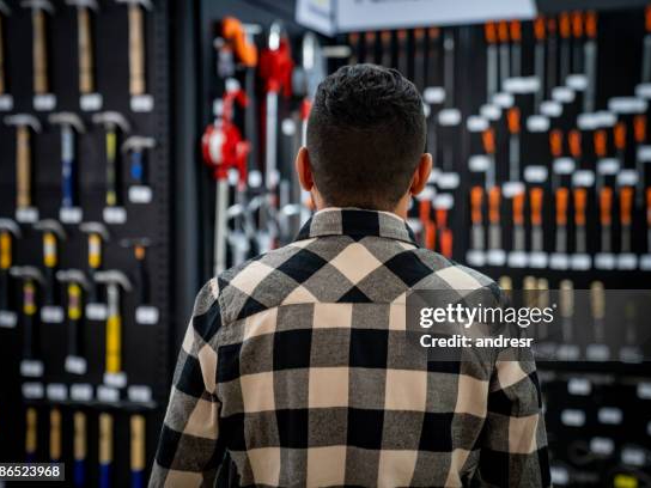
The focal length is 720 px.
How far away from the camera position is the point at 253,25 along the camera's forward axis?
3.72 m

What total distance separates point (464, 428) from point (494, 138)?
3.41m

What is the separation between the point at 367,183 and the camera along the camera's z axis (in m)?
1.27

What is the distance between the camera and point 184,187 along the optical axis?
130 inches

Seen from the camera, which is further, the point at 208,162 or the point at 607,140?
the point at 607,140

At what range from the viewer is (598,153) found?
4.21m

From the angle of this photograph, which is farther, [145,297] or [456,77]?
[456,77]

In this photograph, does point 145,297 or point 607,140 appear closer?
point 145,297

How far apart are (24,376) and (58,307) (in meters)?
0.38

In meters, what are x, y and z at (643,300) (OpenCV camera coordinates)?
(1.87, 0.33, 4.21)

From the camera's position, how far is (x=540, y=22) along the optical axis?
433 cm

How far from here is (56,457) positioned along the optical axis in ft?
11.5

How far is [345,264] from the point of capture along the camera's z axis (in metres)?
1.24

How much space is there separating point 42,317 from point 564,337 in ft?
9.53

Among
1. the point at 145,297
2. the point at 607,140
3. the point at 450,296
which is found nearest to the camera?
the point at 450,296

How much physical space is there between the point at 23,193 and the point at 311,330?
2733 millimetres

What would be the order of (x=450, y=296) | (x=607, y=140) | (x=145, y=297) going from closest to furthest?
(x=450, y=296), (x=145, y=297), (x=607, y=140)

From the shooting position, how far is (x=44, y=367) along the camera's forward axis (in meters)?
3.52

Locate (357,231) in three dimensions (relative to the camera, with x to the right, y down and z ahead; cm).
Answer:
(6, -2, 126)

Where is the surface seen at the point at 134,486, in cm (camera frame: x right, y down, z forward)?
(-89, 113, 339)

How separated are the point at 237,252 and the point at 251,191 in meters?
0.39

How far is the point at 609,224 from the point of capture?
4198 millimetres

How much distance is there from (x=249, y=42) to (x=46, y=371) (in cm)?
190
